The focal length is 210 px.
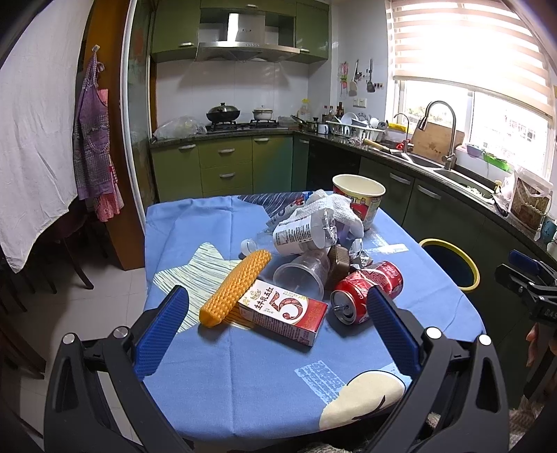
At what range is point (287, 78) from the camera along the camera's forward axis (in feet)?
6.66

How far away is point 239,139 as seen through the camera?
1701mm

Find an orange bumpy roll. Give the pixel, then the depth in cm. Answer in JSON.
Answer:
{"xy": [235, 288], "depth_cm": 28.2}

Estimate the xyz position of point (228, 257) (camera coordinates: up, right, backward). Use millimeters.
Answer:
(-57, -92, -406)

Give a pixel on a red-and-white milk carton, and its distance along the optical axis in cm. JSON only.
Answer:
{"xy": [284, 315], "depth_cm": 25.6}

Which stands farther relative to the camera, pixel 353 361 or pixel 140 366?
pixel 353 361

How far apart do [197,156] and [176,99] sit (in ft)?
2.61

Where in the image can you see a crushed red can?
[366,291]

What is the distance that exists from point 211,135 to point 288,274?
5.220 feet

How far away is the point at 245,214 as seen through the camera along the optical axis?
0.55m

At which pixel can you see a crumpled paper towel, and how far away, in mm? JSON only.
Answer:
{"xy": [343, 208], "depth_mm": 370}

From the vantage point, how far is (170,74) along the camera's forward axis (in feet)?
5.07

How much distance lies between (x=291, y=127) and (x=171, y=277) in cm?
201.7

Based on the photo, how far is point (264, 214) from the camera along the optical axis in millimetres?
554

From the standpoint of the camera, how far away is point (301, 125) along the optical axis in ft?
6.58

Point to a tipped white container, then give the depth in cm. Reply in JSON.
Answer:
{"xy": [303, 235], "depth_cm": 31.8}

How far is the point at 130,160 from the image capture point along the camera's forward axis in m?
0.95

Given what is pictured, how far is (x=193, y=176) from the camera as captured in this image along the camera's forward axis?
169.0cm

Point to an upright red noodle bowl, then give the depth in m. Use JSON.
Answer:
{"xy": [359, 200], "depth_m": 0.438}

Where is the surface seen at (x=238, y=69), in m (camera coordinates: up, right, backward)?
(1.679, -0.401, -1.783)

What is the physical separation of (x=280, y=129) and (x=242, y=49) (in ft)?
2.89

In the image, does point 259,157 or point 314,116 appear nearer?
point 259,157

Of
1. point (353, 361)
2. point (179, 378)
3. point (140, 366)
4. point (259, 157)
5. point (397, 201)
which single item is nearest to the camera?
point (140, 366)
